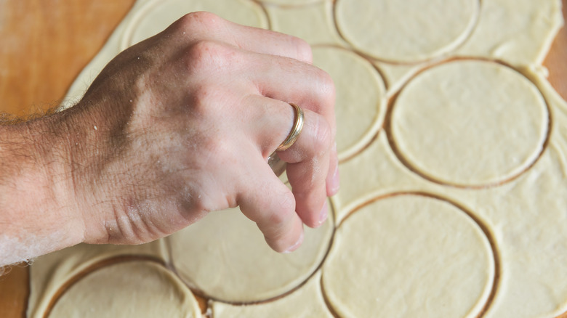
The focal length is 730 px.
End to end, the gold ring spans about 0.02m.
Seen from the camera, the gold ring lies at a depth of 0.33m.
